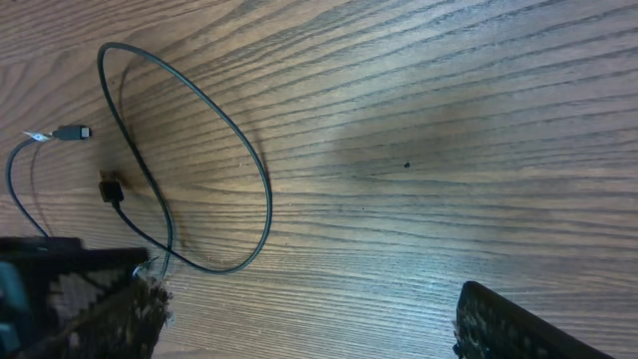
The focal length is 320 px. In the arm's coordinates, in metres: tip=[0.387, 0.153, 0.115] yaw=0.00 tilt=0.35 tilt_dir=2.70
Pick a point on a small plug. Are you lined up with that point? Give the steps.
Small plug: pixel (72, 133)
Where the gripper would land: (377, 182)
Error right in the image ≈ -0.270 m
Error up in the image ≈ 0.019 m
Image right, in the arm's axes = (cos(yaw), sin(yaw)) = (cos(0.00), sin(0.00)) = (1.000, 0.000)
Image up, in the arm's axes = (-sin(yaw), cos(yaw)) = (0.000, 1.000)
Move = error right × image right + error up × image up = -0.270 × (1.000, 0.000) + 0.019 × (0.000, 1.000) = (-0.270, 0.019) m
Goal = tip + move = (0.387, 0.153) + (-0.270, 0.019) = (0.117, 0.172) m
Distance to move = √((-0.270)² + 0.019²) = 0.271 m
Lined up (within 0.02 m)? 0.271 ≥ 0.02, so no
